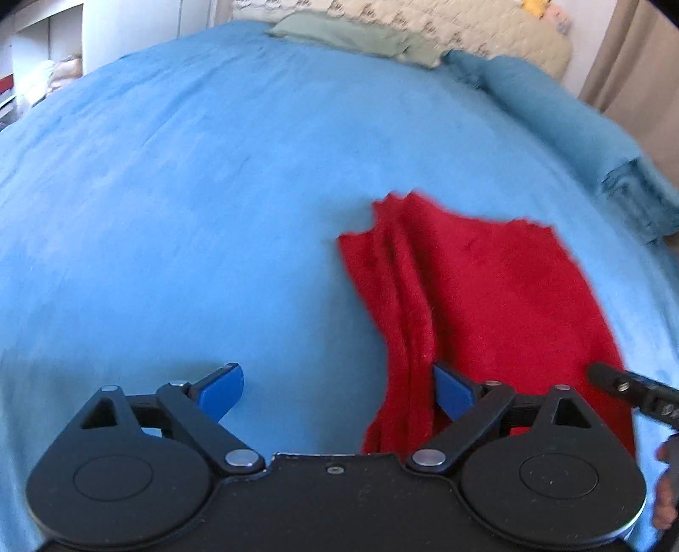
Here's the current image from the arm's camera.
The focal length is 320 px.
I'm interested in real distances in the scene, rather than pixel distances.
Give me the direct distance from pixel (245, 179) to pixel (83, 373). about 22.0 centimeters
What depth would a depth sensor at the camera report for pixel (489, 297)? about 20.2 centimeters
What is the direct line distance between pixel (489, 297) and pixel (197, 364)? about 19.3 centimeters
Tell me: pixel (245, 179) or pixel (591, 170), which is nearer the camera? pixel (245, 179)
In this picture, how far from the camera is pixel (197, 364)? about 16.2 centimeters
